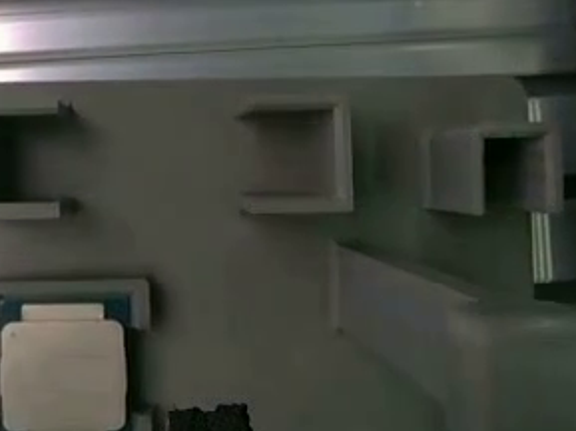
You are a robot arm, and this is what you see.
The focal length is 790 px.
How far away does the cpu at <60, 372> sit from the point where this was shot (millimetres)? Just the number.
269
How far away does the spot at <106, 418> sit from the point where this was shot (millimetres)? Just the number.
274
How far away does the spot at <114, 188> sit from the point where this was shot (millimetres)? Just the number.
283
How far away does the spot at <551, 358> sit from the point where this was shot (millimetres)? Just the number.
165
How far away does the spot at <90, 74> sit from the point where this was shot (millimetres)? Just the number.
285
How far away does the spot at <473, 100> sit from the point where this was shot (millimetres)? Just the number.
307
